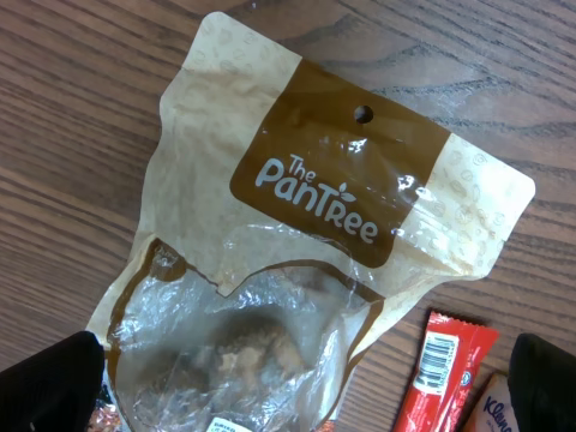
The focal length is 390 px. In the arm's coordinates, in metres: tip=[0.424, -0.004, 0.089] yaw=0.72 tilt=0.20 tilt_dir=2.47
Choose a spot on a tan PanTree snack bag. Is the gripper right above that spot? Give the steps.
Tan PanTree snack bag: at (325, 205)
Spot straight below the gripper: (304, 257)
Error right in the image ≈ 0.008 m
Error up in the image ≈ 0.021 m
Image right, in the arm's axes = (cos(yaw), sin(yaw)) = (cos(0.72), sin(0.72)) = (0.752, 0.659)
Image up, in the arm's axes = (-sin(yaw), cos(yaw)) = (-0.659, 0.752)
Move = error right × image right + error up × image up = 0.008 × (0.752, 0.659) + 0.021 × (-0.659, 0.752) = (-0.008, 0.021) m
Goal = tip + move = (0.424, -0.004) + (-0.008, 0.021) = (0.416, 0.017) m
Distance to move = √((-0.008)² + 0.021²) = 0.022 m
Lined up (within 0.02 m)? 0.022 ≥ 0.02, so no
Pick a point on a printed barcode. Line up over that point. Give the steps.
Printed barcode: at (439, 347)
Spot straight below the gripper: (304, 257)
Error right in the image ≈ 0.066 m
Error up in the image ≈ -0.052 m
Image right, in the arm's axes = (cos(yaw), sin(yaw)) = (cos(0.72), sin(0.72)) = (0.752, 0.659)
Image up, in the arm's axes = (-sin(yaw), cos(yaw)) = (-0.659, 0.752)
Move = error right × image right + error up × image up = 0.066 × (0.752, 0.659) + (-0.052) × (-0.659, 0.752) = (0.084, 0.004) m
Goal = tip + move = (0.424, -0.004) + (0.084, 0.004) = (0.508, 0.000) m
Distance to move = √(0.084² + 0.004²) = 0.084 m
Lined up before moving (within 0.02 m)? 0.084 ≥ 0.02, so no
